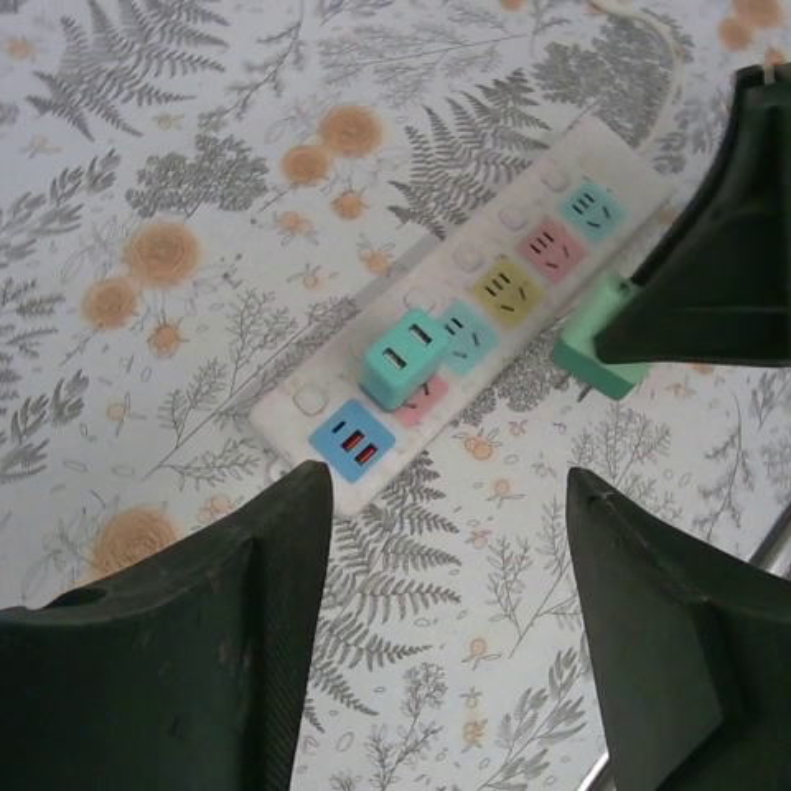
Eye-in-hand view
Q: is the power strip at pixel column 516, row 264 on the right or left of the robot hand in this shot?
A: right
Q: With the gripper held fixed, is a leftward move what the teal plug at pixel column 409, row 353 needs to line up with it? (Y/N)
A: N
